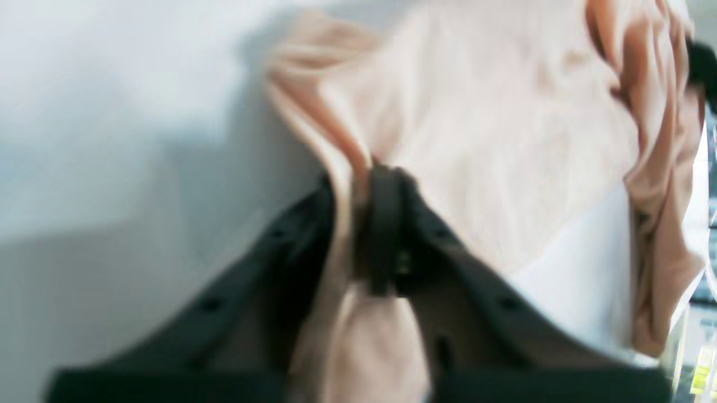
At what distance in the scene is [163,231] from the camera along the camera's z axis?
0.295 feet

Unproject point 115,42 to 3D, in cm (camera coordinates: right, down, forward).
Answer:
(-7.0, -4.5, 8.4)

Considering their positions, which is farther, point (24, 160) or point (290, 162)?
point (290, 162)

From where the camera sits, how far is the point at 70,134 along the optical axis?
0.079 metres

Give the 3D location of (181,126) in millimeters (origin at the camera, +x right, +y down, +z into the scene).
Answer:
(-56, -24, 92)

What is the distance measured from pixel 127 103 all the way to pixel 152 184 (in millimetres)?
23

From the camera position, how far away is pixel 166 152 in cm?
9.1

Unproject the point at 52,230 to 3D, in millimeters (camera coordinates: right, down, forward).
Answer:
(-80, 7, 77)

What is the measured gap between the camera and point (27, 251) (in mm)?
74

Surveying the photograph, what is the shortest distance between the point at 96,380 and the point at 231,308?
0.022 metres

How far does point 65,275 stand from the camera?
0.078 meters

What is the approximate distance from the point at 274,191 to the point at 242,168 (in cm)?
1.3

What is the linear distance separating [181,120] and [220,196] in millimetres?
26

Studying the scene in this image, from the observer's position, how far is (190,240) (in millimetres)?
94

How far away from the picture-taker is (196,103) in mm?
95

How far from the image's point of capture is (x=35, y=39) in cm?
7.5

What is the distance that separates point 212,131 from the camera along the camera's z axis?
0.097m

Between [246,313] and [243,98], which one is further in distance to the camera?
[243,98]

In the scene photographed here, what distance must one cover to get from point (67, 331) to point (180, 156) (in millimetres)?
55

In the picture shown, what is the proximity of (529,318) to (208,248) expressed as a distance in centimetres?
9.1

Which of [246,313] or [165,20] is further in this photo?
[165,20]
